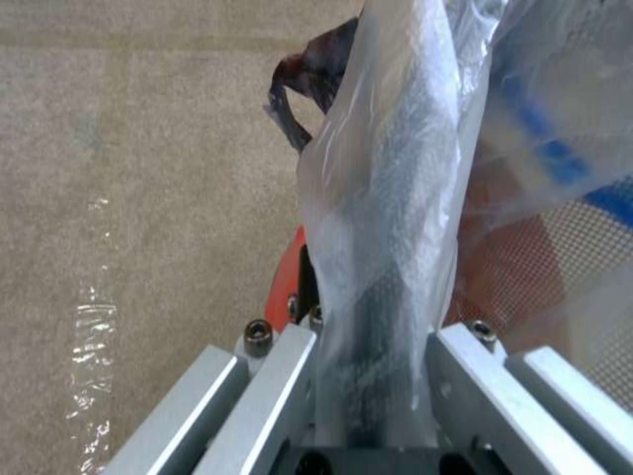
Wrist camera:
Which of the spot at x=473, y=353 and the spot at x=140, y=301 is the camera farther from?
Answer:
the spot at x=140, y=301
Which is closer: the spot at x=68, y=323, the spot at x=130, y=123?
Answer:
the spot at x=68, y=323
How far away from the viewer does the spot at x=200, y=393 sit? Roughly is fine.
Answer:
7 cm
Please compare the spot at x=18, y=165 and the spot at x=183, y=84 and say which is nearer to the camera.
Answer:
the spot at x=18, y=165
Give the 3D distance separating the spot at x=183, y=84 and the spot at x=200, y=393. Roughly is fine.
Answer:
59 cm
